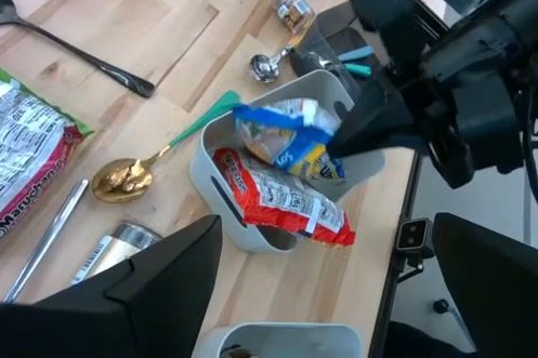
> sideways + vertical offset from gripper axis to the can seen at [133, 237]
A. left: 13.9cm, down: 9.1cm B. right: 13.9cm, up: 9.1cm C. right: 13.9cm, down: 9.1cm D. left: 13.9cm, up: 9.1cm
A
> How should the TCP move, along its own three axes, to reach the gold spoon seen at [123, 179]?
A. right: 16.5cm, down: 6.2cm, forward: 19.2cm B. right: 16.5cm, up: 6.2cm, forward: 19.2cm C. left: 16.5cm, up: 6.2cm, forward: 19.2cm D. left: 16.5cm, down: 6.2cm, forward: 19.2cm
D
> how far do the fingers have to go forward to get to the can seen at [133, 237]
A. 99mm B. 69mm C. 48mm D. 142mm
D
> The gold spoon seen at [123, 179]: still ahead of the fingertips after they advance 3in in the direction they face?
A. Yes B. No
A
